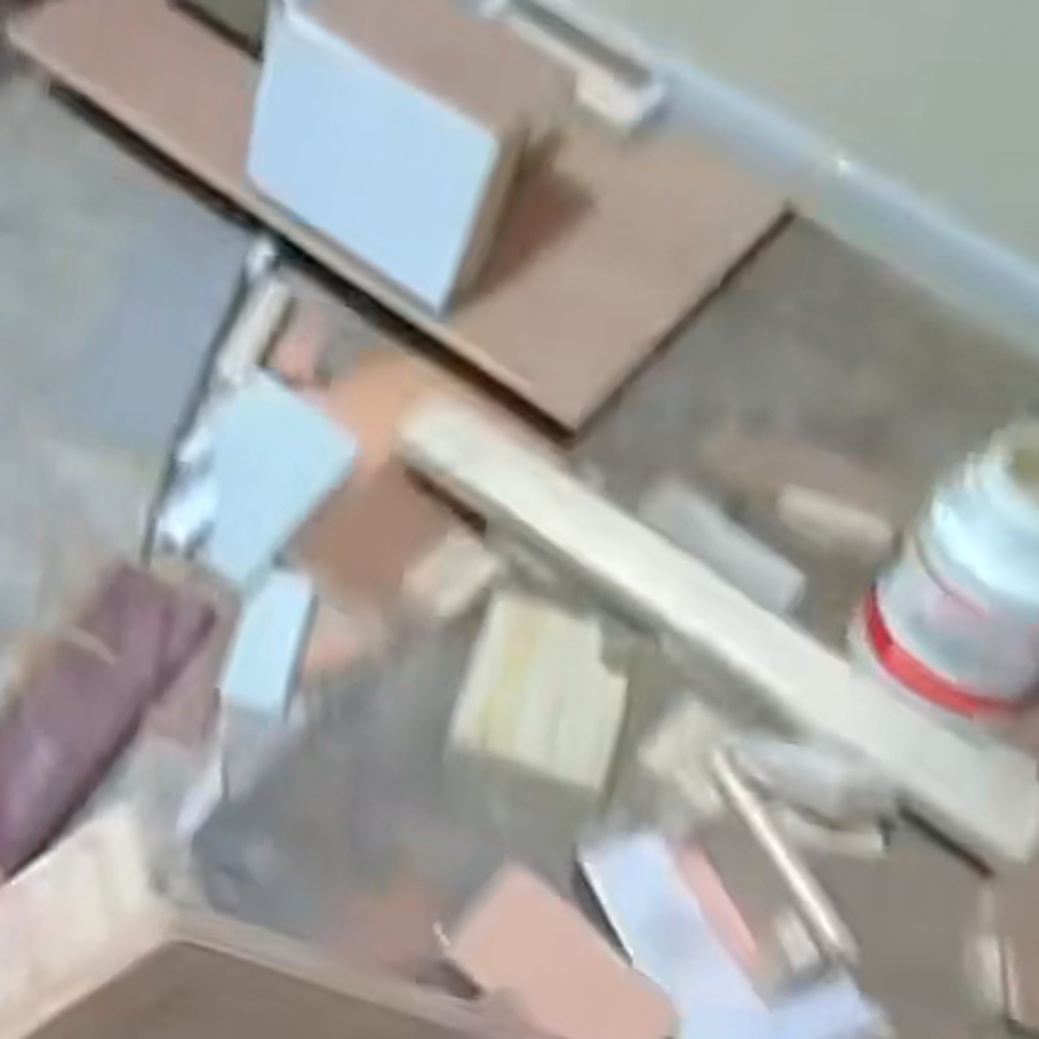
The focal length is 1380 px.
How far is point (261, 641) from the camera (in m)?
0.65
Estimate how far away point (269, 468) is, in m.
0.69
